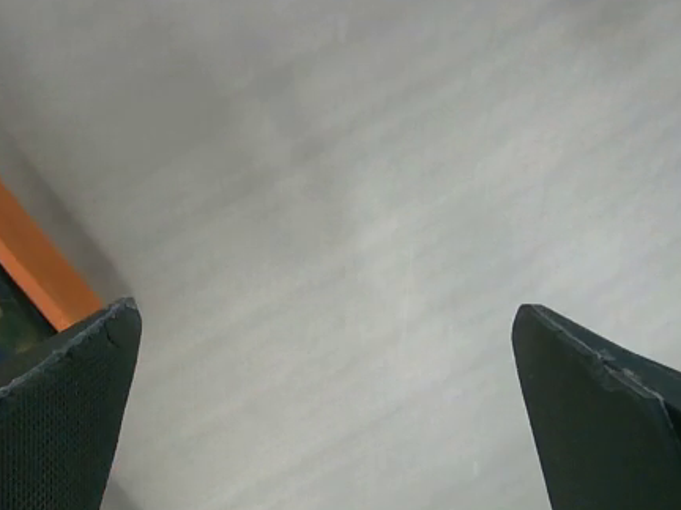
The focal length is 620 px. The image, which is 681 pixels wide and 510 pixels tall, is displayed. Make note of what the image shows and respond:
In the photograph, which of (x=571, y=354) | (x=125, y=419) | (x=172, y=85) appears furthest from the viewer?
(x=125, y=419)

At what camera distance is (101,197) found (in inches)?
13.34

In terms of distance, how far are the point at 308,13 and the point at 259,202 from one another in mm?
107

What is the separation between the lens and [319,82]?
338 mm

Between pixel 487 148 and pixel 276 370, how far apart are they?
17.6 centimetres

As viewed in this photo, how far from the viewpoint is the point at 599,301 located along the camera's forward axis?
371 millimetres

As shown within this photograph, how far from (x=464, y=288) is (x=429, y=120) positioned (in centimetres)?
10.0

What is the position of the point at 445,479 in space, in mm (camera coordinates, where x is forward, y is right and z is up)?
(380, 64, -136)

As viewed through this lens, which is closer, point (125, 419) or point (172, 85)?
point (172, 85)

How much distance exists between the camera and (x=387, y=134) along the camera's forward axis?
34.6 centimetres

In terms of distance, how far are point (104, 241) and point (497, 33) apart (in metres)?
0.248

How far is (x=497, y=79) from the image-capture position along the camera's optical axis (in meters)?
0.346

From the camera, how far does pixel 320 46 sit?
0.336 metres

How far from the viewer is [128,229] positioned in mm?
342

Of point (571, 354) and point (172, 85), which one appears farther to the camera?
point (172, 85)

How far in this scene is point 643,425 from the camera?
0.288ft

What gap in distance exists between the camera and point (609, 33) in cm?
34.7

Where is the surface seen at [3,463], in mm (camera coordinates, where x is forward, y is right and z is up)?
(87, -47, -29)

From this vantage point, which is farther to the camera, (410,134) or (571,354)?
(410,134)

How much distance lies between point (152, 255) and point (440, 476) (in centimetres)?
21.6

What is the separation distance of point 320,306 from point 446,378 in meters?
0.088

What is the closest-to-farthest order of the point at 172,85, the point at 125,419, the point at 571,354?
1. the point at 571,354
2. the point at 172,85
3. the point at 125,419

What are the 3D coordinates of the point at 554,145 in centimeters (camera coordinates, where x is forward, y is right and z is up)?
(35.4, 12.4, 6.3)
